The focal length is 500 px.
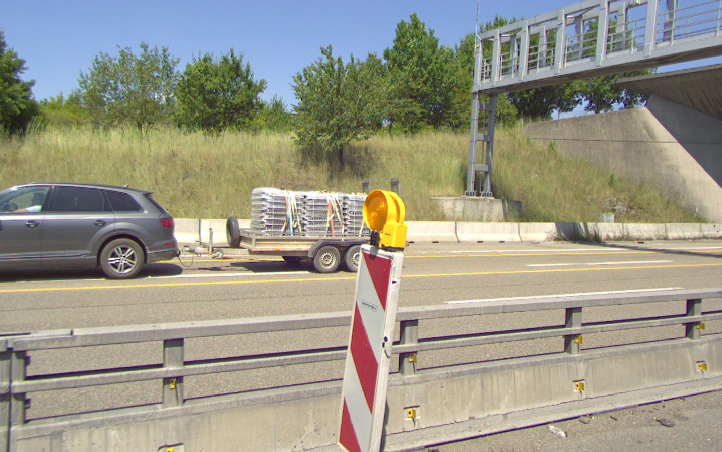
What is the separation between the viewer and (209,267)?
32.9 ft

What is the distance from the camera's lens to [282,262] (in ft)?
38.0

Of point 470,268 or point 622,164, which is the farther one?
point 622,164

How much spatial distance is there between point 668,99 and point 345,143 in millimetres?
24425

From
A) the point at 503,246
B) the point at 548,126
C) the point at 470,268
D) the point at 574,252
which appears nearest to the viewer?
the point at 470,268

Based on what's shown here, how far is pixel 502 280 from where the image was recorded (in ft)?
34.3

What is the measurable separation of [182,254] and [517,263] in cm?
857

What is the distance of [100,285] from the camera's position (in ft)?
25.0

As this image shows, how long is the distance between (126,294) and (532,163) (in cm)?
2961

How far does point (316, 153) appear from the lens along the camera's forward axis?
2519 centimetres

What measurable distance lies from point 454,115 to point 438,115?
1186 millimetres

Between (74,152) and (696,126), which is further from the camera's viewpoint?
(696,126)

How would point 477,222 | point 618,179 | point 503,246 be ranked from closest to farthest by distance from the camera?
point 503,246 → point 477,222 → point 618,179

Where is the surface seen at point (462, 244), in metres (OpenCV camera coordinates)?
(3.64, 0.64, 18.47)

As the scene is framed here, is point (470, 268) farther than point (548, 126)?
No

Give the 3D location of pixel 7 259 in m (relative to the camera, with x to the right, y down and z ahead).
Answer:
(-6.01, 0.55, 7.95)

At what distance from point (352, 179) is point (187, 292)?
673 inches

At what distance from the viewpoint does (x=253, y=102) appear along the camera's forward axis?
2987 cm

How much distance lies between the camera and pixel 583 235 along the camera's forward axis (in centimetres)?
2447

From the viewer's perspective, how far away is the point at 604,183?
108 feet

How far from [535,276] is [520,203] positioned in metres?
16.9

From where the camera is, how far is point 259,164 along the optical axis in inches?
902

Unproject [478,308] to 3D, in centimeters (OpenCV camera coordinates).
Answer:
(168, 114, 738)
